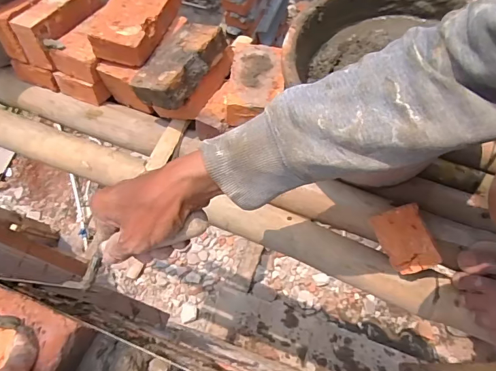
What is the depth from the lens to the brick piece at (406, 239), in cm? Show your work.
Edges: (391, 209), (420, 272)
True size across the view ≈ 9.0 cm
Apparent size = sqrt((420 - 391)^2 + (272 - 209)^2) = 69 px
Focal length ≈ 380 px
Distance from the camera = focal length * true size / apparent size = 380 * 9.0 / 69 = 49.6 cm
